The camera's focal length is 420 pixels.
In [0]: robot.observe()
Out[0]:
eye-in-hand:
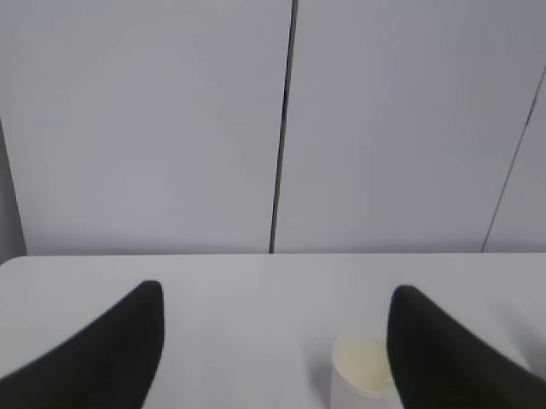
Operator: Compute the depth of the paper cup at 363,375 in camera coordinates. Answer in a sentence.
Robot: The distance from the camera to the paper cup at 363,375 is 0.446 metres.
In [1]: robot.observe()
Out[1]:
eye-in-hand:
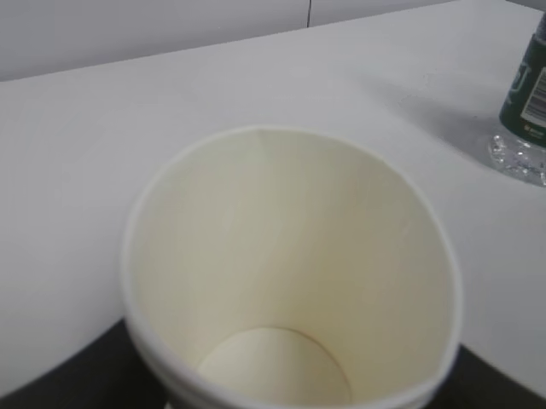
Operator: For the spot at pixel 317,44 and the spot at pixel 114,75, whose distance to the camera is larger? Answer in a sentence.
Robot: Of the spot at pixel 317,44 and the spot at pixel 114,75, the more remote from the camera is the spot at pixel 317,44.
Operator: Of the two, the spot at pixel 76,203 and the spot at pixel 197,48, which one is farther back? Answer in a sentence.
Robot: Of the pair the spot at pixel 76,203 and the spot at pixel 197,48, the one farther out is the spot at pixel 197,48.
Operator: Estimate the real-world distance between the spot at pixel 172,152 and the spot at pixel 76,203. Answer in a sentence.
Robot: The spot at pixel 76,203 lies at a distance from the spot at pixel 172,152 of about 0.064 metres.
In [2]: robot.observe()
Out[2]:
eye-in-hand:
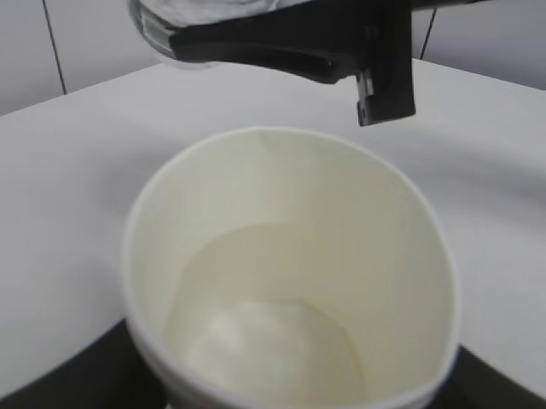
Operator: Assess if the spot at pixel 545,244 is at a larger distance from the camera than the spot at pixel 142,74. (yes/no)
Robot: No.
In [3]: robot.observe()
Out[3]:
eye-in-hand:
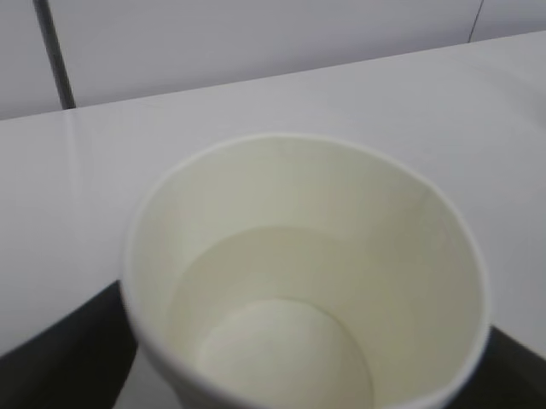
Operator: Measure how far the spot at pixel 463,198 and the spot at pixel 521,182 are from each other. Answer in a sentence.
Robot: The segment joining the spot at pixel 463,198 and the spot at pixel 521,182 has a length of 0.043 metres.
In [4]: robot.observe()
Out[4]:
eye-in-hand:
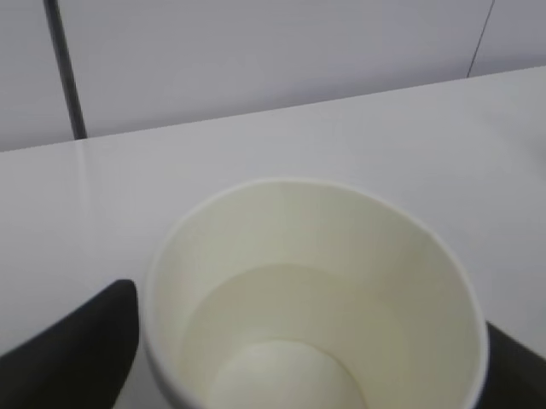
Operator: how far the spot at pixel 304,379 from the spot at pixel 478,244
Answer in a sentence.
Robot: The direct distance between the spot at pixel 304,379 and the spot at pixel 478,244 works out to 0.130 metres.
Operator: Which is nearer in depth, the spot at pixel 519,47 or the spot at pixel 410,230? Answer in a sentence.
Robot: Measured from the camera, the closer of the spot at pixel 519,47 and the spot at pixel 410,230 is the spot at pixel 410,230.
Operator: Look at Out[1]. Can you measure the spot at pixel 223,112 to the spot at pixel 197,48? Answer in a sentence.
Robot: In the real scene, the spot at pixel 223,112 and the spot at pixel 197,48 are separated by 0.133 metres, point to point.
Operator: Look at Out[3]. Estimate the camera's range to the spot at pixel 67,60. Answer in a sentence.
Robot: Measured from the camera, the spot at pixel 67,60 is 0.269 metres away.
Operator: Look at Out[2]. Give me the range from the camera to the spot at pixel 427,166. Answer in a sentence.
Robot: The range from the camera to the spot at pixel 427,166 is 0.349 metres.
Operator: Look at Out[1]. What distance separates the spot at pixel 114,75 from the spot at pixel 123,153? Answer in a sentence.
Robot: A string stretched from the spot at pixel 114,75 to the spot at pixel 123,153 would measure 0.116 metres.
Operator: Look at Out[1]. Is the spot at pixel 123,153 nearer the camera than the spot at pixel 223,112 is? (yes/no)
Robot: Yes.
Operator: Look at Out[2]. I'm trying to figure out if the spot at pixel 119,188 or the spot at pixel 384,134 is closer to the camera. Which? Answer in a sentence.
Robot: Out of the spot at pixel 119,188 and the spot at pixel 384,134, closest to the camera is the spot at pixel 119,188.
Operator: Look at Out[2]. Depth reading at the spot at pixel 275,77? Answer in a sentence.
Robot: The spot at pixel 275,77 has a depth from the camera of 0.497 metres.
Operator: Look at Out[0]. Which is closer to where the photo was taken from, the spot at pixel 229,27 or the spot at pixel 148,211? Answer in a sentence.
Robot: When the spot at pixel 229,27 and the spot at pixel 148,211 are compared by distance to the camera, the closer is the spot at pixel 229,27.
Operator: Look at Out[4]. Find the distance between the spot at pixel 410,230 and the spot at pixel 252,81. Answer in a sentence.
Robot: The direct distance between the spot at pixel 410,230 and the spot at pixel 252,81 works out to 0.253 metres.
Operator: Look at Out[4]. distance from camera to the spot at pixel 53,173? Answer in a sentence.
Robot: The distance from the camera to the spot at pixel 53,173 is 0.254 metres.
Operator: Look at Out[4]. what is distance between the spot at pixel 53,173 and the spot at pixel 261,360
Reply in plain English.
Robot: Straight-line distance, the spot at pixel 53,173 to the spot at pixel 261,360: 0.173 metres.
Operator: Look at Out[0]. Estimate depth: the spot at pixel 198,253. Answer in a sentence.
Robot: The camera depth at the spot at pixel 198,253 is 0.700 metres.
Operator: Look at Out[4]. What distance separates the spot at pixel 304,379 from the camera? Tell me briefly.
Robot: The depth of the spot at pixel 304,379 is 0.160 metres.
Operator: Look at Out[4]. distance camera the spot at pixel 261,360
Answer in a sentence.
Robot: The picture puts the spot at pixel 261,360 at a depth of 0.165 metres.
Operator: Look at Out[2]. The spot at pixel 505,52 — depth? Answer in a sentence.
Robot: The picture puts the spot at pixel 505,52 at a depth of 0.574 metres.
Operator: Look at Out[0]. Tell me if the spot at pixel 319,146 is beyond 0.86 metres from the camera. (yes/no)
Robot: No.
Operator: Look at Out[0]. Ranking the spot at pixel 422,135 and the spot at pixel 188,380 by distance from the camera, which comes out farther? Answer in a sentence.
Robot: Given the spot at pixel 422,135 and the spot at pixel 188,380, the farther one from the lens is the spot at pixel 422,135.
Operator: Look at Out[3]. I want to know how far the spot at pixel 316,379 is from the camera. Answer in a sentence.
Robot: From the look of it, the spot at pixel 316,379 is 0.150 metres from the camera.
